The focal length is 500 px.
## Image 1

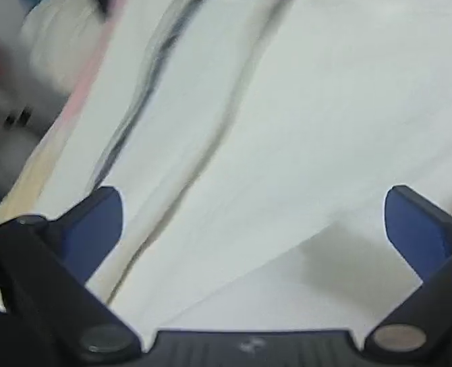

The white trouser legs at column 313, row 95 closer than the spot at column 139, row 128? Yes.
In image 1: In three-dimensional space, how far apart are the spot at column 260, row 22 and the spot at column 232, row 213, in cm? 16.2 cm.
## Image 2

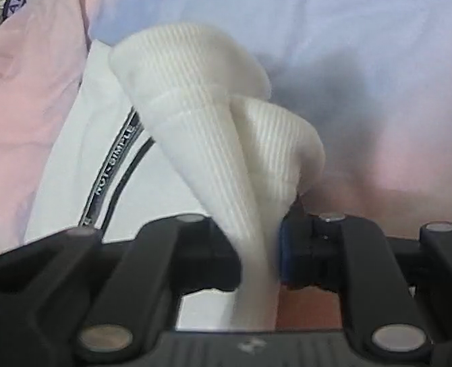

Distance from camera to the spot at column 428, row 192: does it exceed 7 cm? Yes.
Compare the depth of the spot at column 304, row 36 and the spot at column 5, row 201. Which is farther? The spot at column 5, row 201.
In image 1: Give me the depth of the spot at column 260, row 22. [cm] 39.5 cm.
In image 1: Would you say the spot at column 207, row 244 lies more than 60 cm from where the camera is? No.
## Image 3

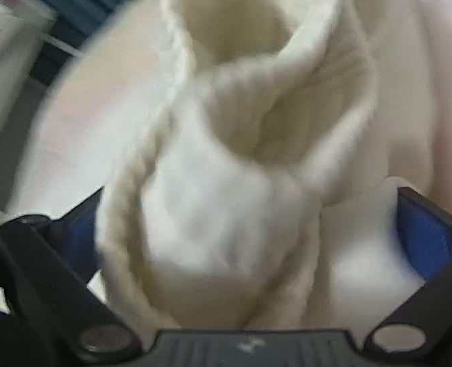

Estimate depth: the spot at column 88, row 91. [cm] 70.1 cm.
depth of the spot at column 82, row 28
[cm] 205.2 cm.
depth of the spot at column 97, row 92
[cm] 67.2 cm.
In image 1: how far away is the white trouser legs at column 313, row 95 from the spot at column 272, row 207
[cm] 8.2 cm.
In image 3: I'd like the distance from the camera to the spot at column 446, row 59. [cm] 23.9 cm.
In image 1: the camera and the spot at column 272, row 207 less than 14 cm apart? No.
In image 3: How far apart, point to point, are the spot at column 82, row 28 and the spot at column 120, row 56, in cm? 154.6 cm.
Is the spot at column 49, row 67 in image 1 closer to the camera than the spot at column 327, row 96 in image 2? No.
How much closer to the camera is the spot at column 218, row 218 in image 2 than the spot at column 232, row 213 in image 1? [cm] 23.9 cm.
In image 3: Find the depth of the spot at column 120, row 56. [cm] 66.7 cm.
